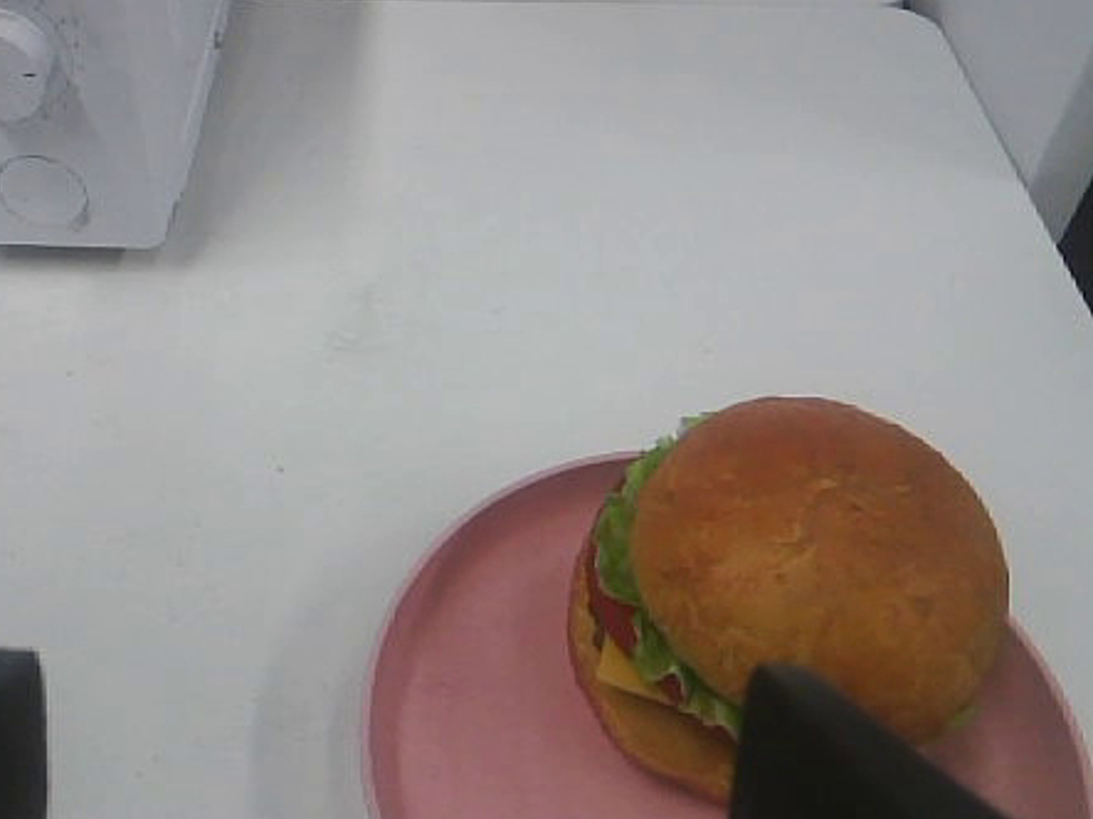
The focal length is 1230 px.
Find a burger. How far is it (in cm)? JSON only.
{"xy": [795, 595], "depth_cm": 31.0}
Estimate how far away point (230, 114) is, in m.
0.621
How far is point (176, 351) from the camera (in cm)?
50.9
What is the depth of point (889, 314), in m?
0.522
